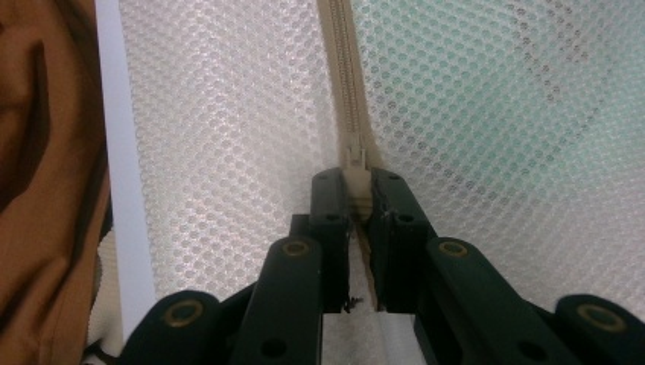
> Is the distance from the camera to the zipper near (346, 75) greater than the distance to pixel (64, 130)?
no
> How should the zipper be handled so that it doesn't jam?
Pull the slider gently along its track
> Can you estimate how far pixel (64, 130) is from pixel (619, 247)?
about 0.266 metres
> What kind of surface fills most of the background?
Most of the background is a pale, honeycomb-like mesh fabric.
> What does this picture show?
A black gripper is at the slider of a beige zipper on pale mesh fabric, with brown cloth off to the left.
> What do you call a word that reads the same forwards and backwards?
A palindrome
